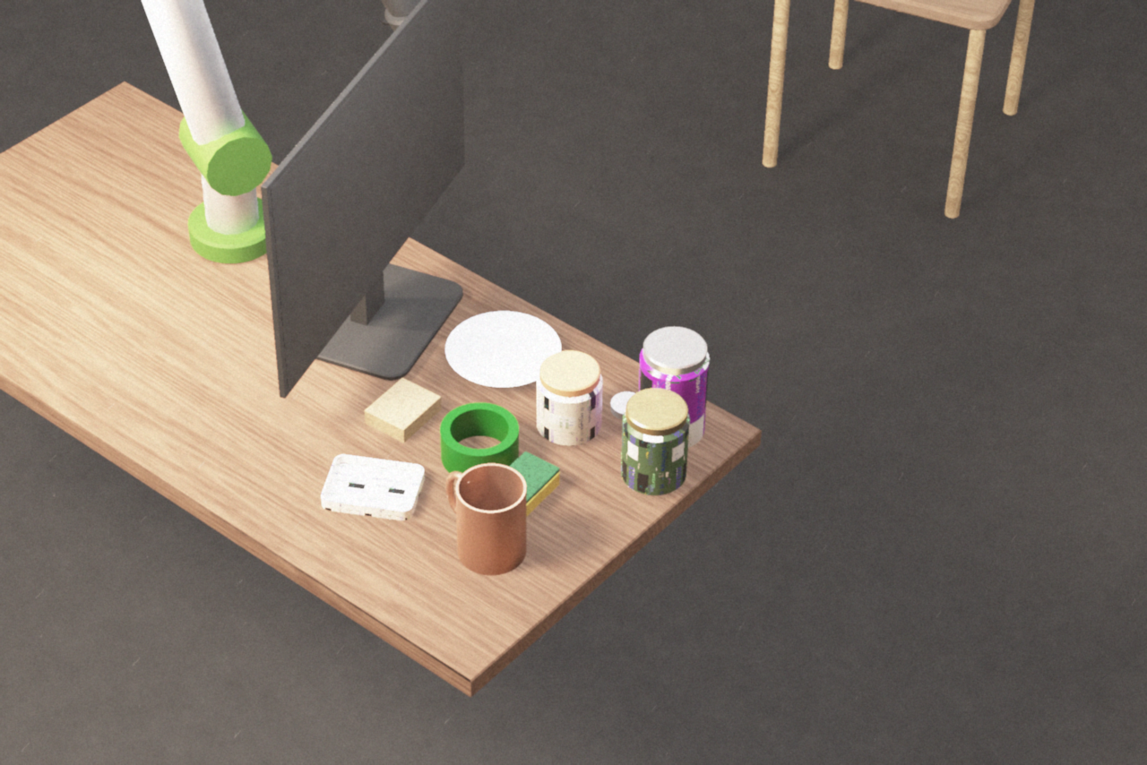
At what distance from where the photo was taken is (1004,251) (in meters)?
4.727

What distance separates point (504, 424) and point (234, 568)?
1020mm

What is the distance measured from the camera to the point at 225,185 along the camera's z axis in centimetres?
341.5

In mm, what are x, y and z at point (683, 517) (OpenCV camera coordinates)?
(185, 228, 4178)

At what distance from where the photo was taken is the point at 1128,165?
4.938 meters

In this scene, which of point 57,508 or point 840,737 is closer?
point 840,737

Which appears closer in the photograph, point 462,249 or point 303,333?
point 303,333

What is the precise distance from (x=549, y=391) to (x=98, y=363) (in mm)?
634

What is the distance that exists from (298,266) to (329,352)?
27.4 centimetres

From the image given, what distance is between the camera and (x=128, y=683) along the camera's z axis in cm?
388.6

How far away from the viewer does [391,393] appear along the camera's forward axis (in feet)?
10.717

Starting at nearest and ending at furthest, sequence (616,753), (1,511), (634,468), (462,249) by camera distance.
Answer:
(634,468)
(616,753)
(1,511)
(462,249)

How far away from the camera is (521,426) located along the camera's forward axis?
10.685ft

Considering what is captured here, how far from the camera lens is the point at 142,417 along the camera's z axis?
326.1 cm

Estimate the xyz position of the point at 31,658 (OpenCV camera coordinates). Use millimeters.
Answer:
(-858, 438, 3922)

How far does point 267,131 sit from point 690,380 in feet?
6.765

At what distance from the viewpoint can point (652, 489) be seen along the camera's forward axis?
3.147 metres

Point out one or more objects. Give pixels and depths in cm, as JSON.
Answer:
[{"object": "mug", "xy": [489, 518], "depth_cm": 298.8}, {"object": "plate", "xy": [501, 348], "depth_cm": 336.7}]
